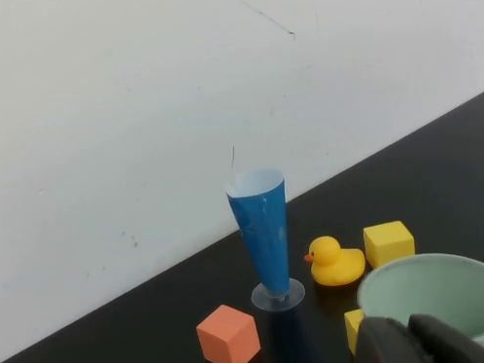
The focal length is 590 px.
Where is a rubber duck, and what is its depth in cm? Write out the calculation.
Position in the image: (335, 266)
Opposite edges: (309, 253), (360, 276)
Apparent size = √((360 - 309)² + (276 - 253)²) = 56 px
Real size ≈ 5.2 cm
Depth = focal length · real size / apparent size = 590 · 5.2 / 56 = 54.8 cm
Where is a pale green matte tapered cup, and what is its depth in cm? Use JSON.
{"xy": [439, 285], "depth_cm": 35.5}
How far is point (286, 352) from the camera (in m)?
0.52
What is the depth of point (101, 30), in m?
0.59
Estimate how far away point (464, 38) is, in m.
0.90
